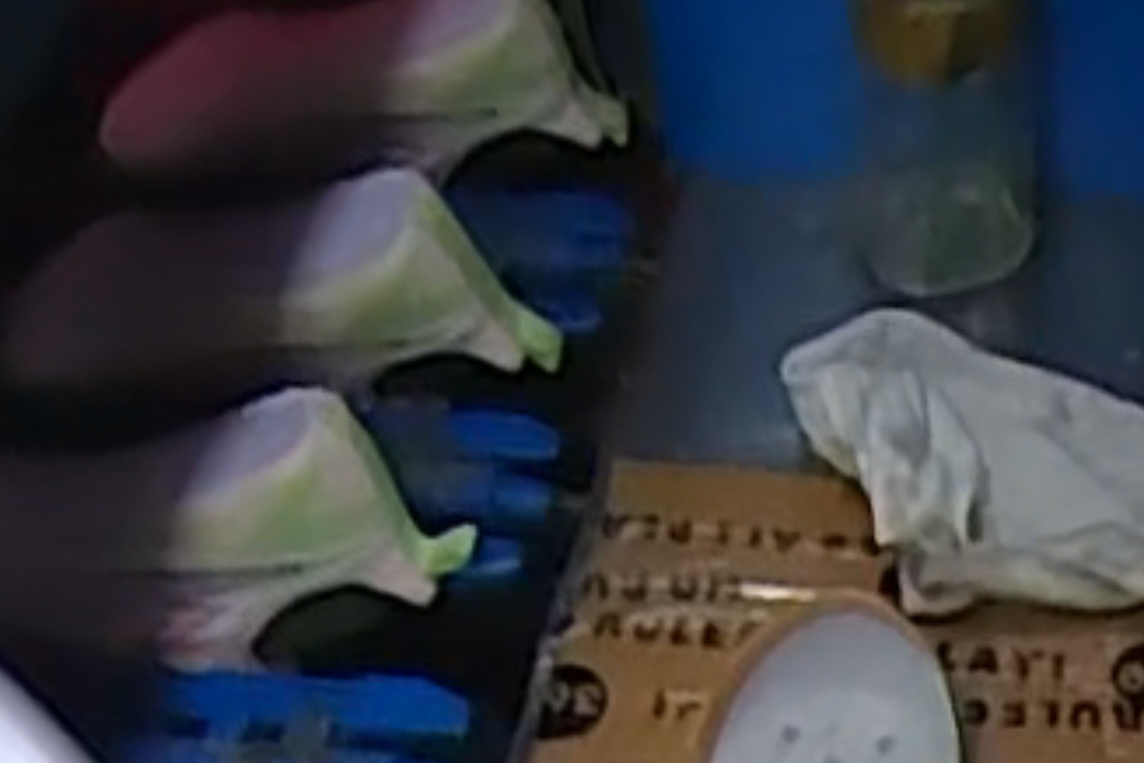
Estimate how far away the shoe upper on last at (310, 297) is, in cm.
89.5
